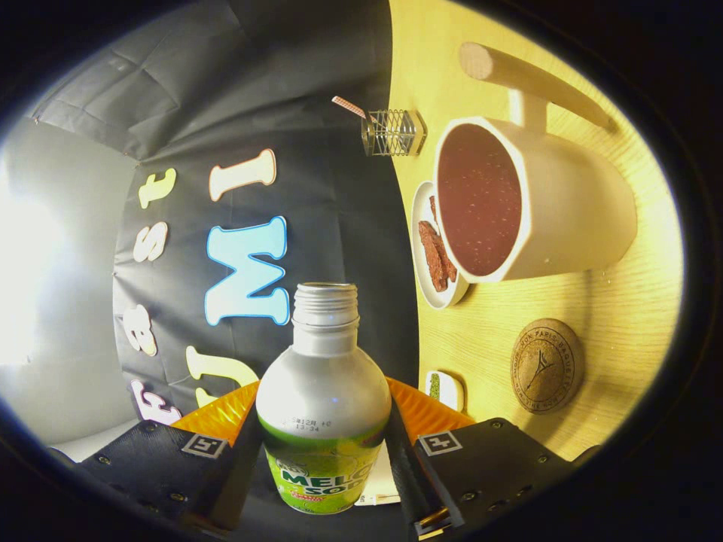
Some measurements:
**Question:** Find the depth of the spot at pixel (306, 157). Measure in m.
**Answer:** 0.703 meters.

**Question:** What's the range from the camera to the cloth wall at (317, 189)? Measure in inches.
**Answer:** 26.5 inches, roughly.

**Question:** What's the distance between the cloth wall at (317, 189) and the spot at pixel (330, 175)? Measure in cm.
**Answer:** Roughly 6.7 centimeters.

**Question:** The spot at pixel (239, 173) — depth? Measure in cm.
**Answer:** Maybe 71.8 centimeters.

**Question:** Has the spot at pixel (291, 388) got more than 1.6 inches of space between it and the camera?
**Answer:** Yes

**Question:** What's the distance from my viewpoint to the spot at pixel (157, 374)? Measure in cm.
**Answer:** Looks like 60.5 centimeters.

